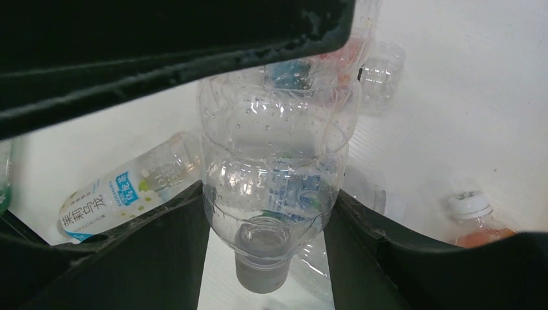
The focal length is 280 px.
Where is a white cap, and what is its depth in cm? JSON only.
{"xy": [468, 203], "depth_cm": 24.3}
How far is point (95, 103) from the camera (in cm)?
3.9
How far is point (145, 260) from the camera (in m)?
0.064
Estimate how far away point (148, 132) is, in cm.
35.5
